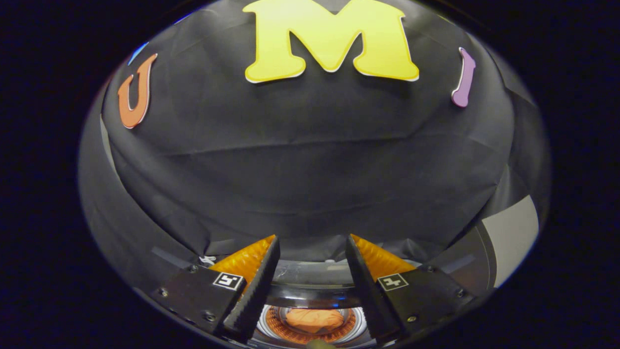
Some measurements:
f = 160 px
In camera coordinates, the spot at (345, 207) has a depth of 57.3 cm.
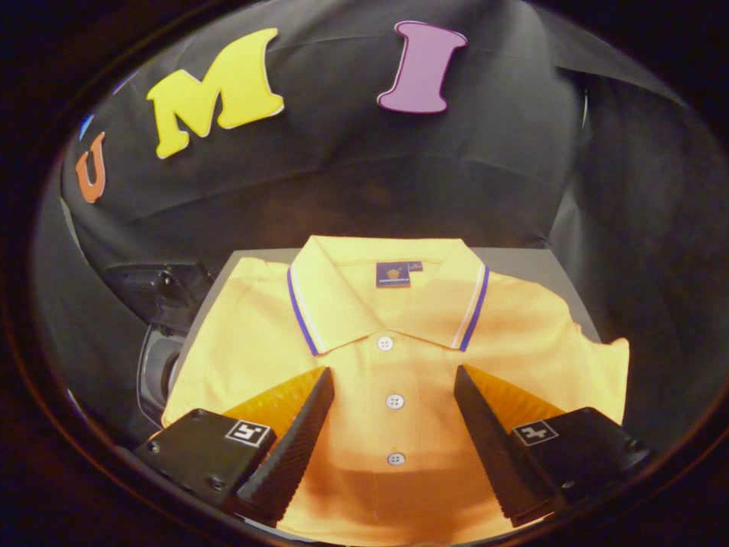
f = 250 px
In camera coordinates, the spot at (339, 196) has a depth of 56.8 cm.
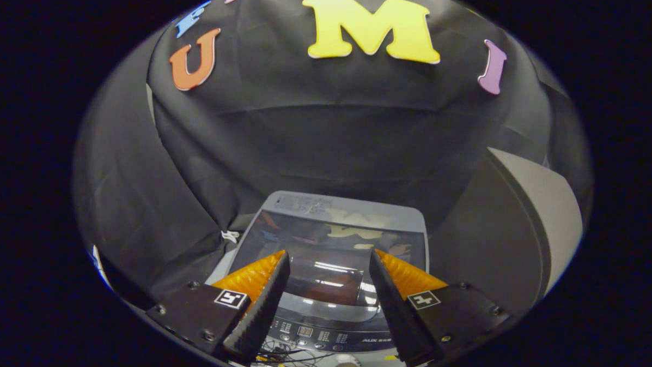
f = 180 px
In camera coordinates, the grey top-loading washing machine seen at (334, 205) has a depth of 35.3 cm.
